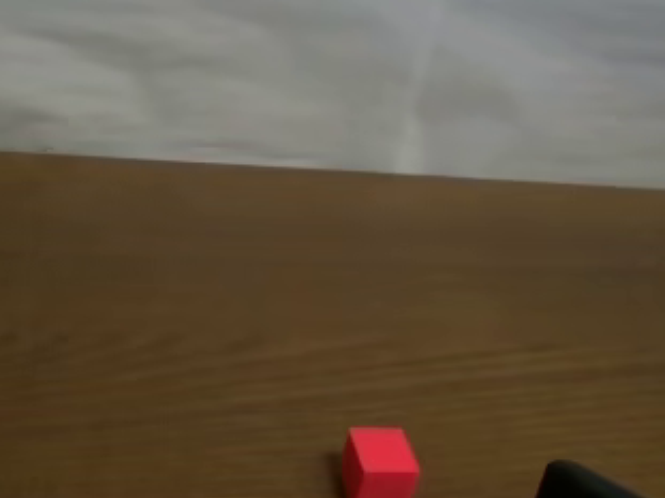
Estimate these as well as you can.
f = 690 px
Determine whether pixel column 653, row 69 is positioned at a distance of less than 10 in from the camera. nope
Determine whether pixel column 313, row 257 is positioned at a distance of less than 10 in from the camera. nope
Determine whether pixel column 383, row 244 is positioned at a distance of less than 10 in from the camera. nope
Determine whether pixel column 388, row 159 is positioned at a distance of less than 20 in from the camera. nope
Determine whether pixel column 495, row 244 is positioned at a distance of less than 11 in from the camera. nope
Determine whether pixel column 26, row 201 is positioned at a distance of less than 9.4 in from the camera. nope
